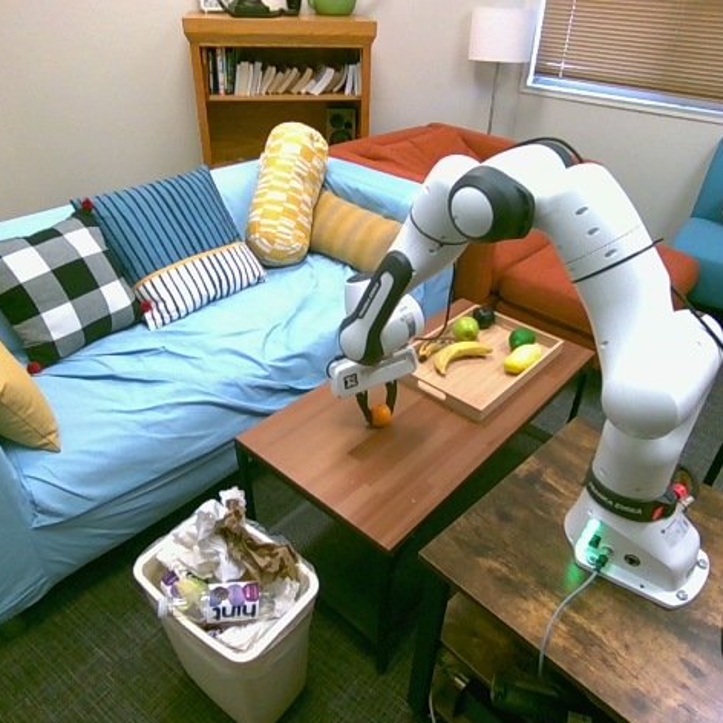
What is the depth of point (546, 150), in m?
0.849
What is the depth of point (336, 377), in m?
1.274
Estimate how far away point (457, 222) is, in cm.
94.6
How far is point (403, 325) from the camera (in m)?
1.146
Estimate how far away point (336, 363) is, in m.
1.277
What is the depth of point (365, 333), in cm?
109.7
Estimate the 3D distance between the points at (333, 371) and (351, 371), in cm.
3.9
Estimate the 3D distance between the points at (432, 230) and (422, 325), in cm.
25.0
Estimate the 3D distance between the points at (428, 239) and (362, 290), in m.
0.245
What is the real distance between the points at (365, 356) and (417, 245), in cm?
23.4
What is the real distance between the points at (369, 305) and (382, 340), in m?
0.074
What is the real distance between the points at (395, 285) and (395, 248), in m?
0.061
